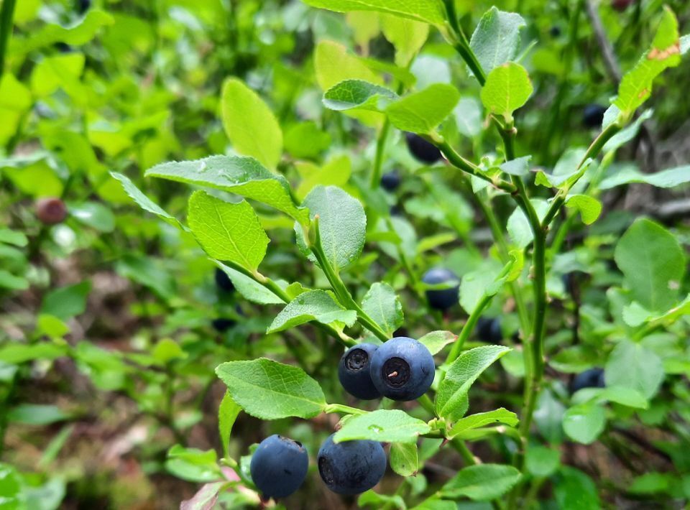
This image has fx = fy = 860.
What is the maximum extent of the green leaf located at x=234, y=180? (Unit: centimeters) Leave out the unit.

1.9

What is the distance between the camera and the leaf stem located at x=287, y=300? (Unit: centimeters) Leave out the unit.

10.9

